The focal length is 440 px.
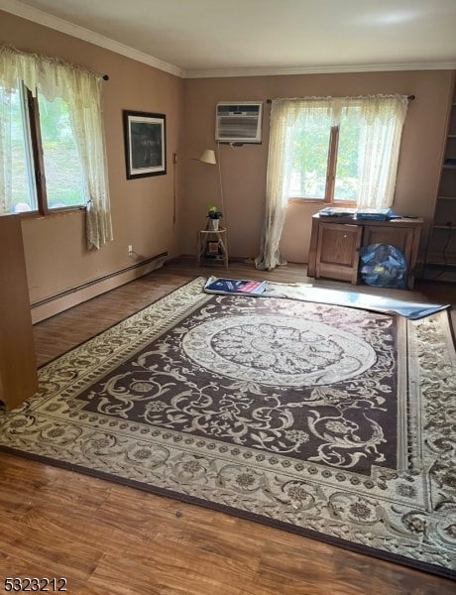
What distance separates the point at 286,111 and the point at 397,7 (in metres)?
2.36

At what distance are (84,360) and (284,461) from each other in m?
1.66

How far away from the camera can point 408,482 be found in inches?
79.7

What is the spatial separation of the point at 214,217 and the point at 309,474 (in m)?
4.10

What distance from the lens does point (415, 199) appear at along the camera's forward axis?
5.32 m

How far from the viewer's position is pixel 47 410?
8.30 ft

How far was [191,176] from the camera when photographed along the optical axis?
6.17 m

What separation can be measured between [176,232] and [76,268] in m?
2.17

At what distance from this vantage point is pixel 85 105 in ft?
13.1

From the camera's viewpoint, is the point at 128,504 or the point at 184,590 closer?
the point at 184,590

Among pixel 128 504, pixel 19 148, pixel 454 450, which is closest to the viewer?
pixel 128 504

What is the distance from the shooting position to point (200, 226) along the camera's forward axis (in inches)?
247

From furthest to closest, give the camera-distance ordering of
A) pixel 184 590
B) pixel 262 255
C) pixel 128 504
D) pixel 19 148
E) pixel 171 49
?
pixel 262 255 > pixel 171 49 > pixel 19 148 > pixel 128 504 > pixel 184 590

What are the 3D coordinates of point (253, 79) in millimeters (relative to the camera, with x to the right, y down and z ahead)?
(315, -2713, 5547)

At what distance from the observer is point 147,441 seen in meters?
2.28

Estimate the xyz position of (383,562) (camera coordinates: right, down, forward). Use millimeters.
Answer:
(569, 972, 1631)

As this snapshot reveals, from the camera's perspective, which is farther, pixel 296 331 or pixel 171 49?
pixel 171 49

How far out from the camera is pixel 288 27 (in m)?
3.67

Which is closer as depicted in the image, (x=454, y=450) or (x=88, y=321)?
(x=454, y=450)

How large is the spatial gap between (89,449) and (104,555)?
64 cm

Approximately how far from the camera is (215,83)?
572 cm

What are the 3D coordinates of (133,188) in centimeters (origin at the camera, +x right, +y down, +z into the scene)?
(-107, -123, 504)

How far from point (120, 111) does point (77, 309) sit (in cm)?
211
